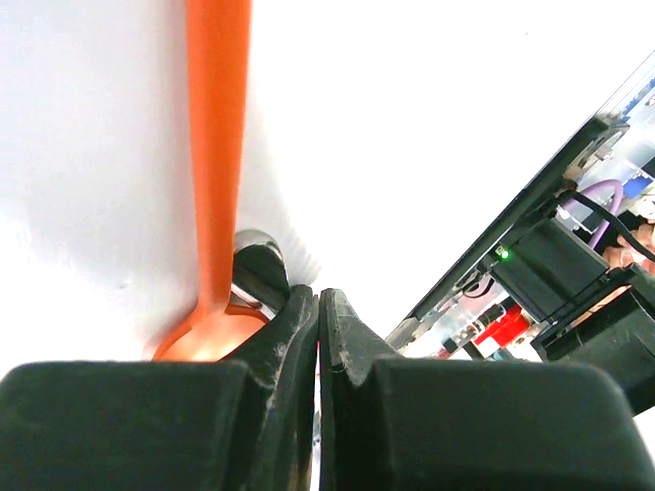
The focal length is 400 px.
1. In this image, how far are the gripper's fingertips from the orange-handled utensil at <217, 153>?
88 mm.
